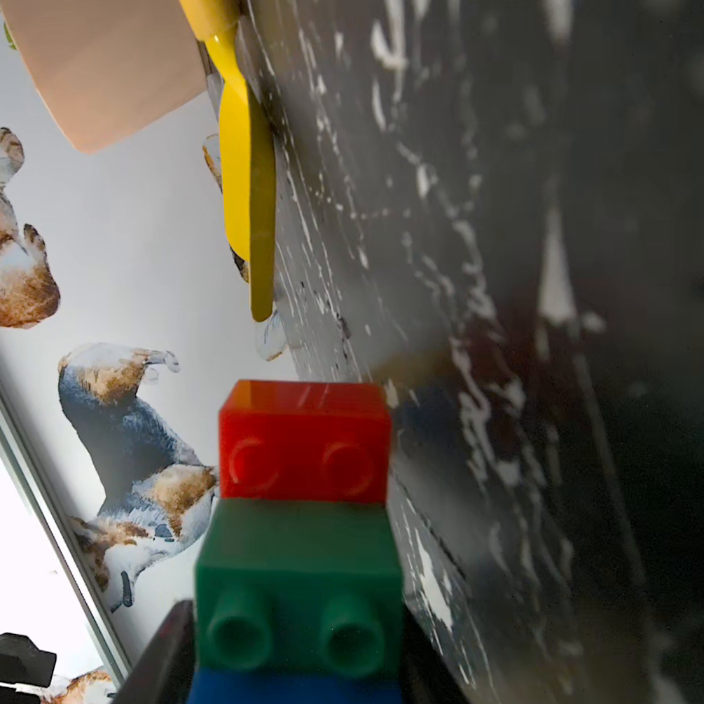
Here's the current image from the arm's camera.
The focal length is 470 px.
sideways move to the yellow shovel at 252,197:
1.7 cm left
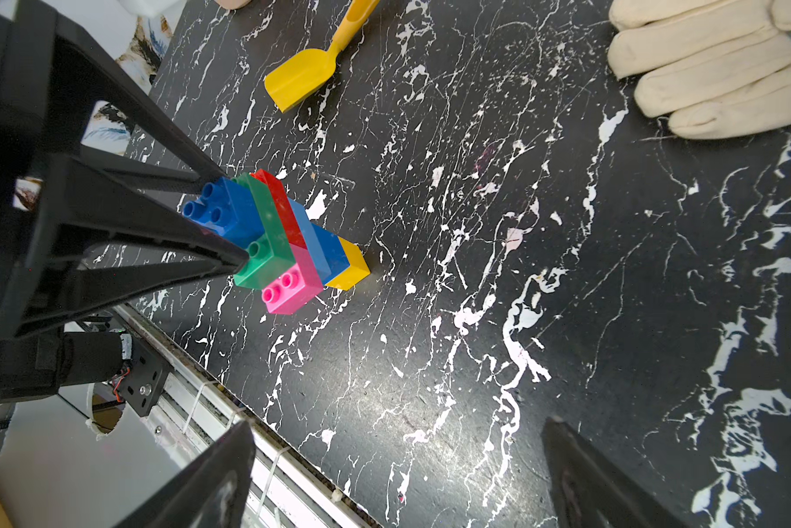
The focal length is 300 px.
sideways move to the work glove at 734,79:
22.2 cm right
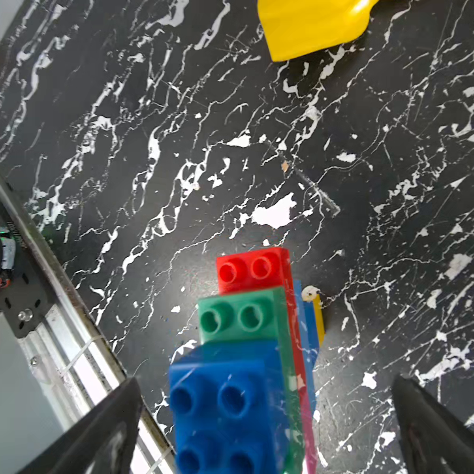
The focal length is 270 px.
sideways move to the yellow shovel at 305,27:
2.7 cm right
